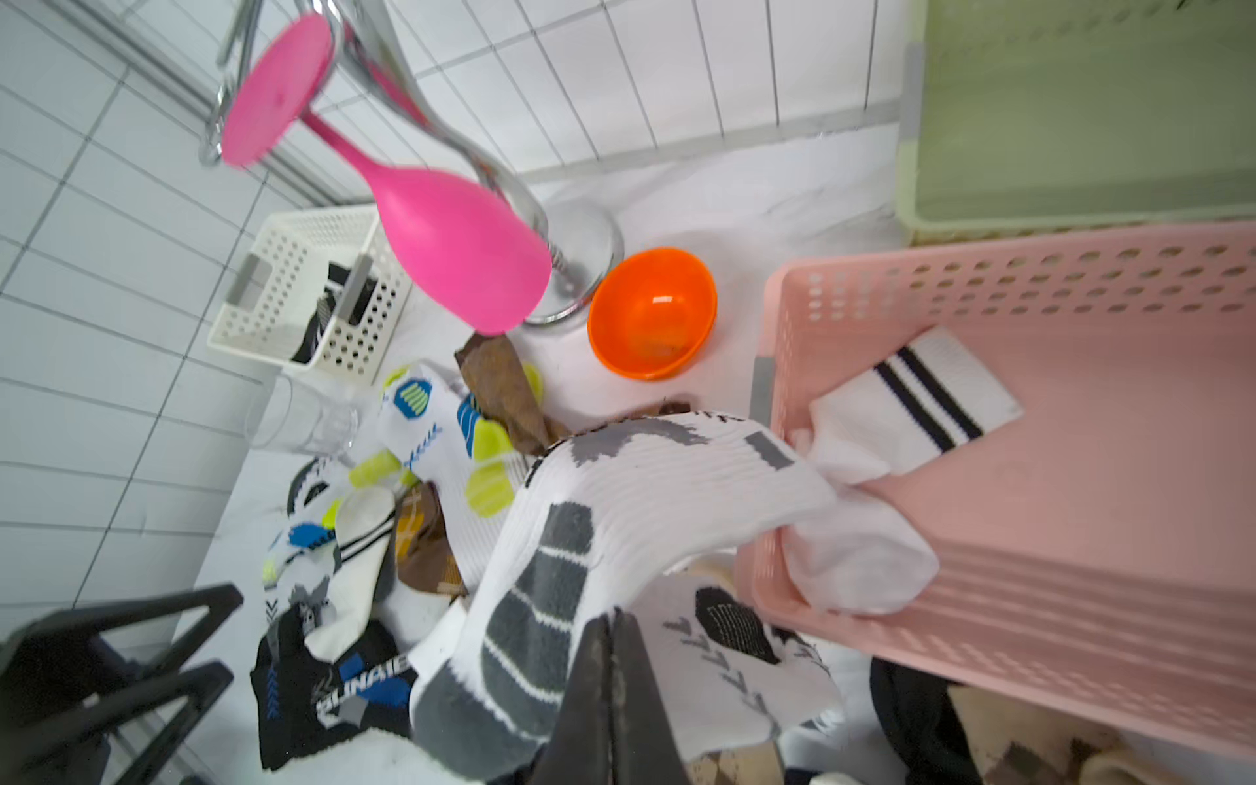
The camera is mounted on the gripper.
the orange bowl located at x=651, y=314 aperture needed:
10.0 cm
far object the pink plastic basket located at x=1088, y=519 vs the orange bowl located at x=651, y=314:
The orange bowl
